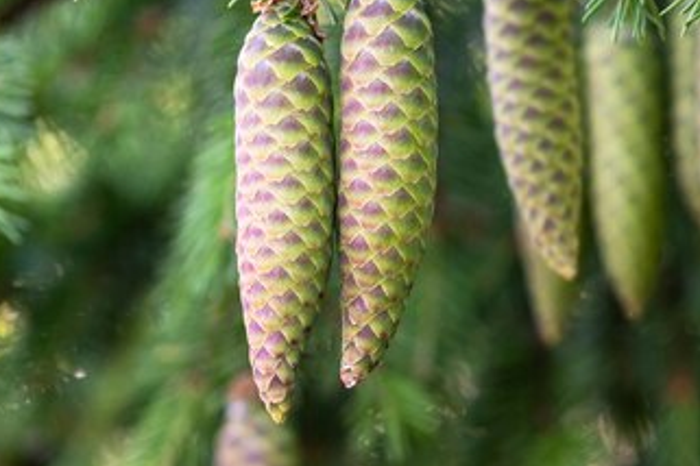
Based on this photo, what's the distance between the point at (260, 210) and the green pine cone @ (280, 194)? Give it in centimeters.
0.7 cm
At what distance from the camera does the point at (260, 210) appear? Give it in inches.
21.1 in, roughly.
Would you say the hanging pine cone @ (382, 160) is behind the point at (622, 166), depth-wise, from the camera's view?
Nope.
